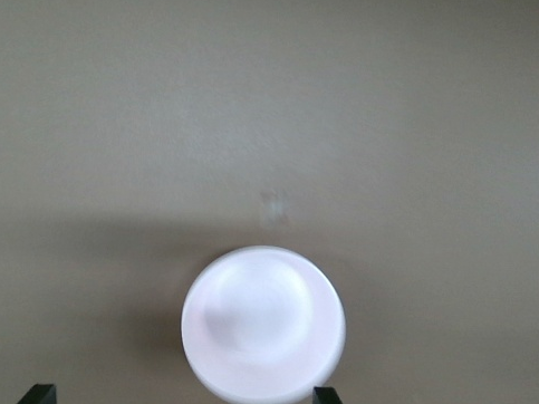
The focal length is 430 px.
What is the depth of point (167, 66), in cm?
32.9
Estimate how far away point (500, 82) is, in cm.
33.6
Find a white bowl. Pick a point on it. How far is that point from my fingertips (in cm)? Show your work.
Where the fingertips would meet: at (186, 394), depth ≈ 16.4 cm
White bowl: at (262, 315), depth ≈ 35.9 cm
Ahead = object depth - fingertip depth = 35.9 - 16.4 = 19.5 cm
Right of the fingertips ≈ 5.1 cm
Down from the fingertips ≈ 0.7 cm
Distance = √(ahead² + right² + down²) = √(19.5² + 5.1² + 0.7²) = 20.2 cm
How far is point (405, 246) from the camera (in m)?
0.35
